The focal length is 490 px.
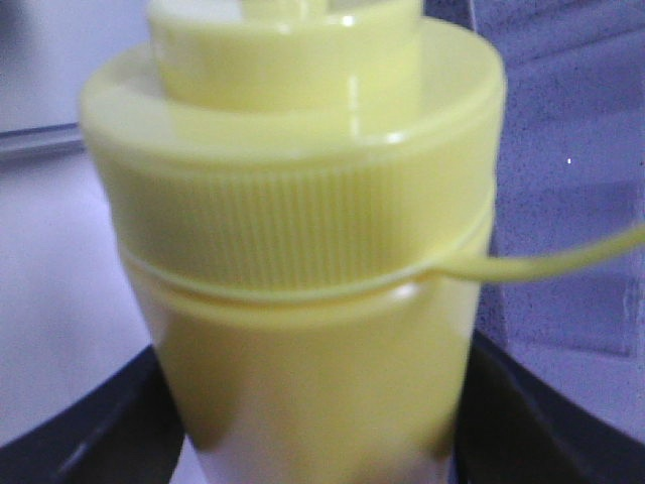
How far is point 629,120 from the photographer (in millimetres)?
629

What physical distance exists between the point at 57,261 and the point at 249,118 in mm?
174

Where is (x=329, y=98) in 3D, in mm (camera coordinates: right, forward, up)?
(1, 64, 17)

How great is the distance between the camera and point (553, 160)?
0.395 metres

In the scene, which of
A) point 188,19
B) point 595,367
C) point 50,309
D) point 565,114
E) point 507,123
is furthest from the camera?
point 595,367

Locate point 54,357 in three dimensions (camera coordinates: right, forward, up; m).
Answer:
(-0.106, 0.201, -0.051)

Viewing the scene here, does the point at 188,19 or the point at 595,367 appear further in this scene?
the point at 595,367

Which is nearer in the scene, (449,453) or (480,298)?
(449,453)

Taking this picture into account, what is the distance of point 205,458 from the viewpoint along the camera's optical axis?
0.218ft

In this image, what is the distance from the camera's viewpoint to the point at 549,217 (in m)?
0.388

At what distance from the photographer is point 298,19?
0.061 m

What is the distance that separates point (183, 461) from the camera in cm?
6.6

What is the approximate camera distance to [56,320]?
0.662 ft

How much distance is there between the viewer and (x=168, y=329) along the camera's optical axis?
2.87 inches

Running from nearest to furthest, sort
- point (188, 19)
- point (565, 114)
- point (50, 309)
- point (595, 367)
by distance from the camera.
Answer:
point (188, 19) → point (50, 309) → point (565, 114) → point (595, 367)

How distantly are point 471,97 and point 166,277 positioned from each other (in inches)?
2.05

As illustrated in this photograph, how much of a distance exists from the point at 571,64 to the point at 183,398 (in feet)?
1.509

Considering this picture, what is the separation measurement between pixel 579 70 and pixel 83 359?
1.514 feet

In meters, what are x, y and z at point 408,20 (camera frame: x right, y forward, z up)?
(0.014, 0.078, 0.033)

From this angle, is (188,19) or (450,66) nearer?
(188,19)

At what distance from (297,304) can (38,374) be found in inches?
6.99

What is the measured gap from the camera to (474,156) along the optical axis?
0.075 m
